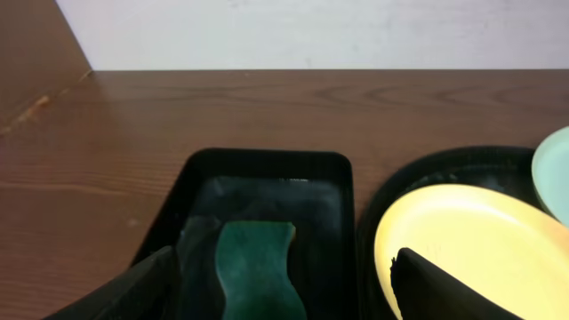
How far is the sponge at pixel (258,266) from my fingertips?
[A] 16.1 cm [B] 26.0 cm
A

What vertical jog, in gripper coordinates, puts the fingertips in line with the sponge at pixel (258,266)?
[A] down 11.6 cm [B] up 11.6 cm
A

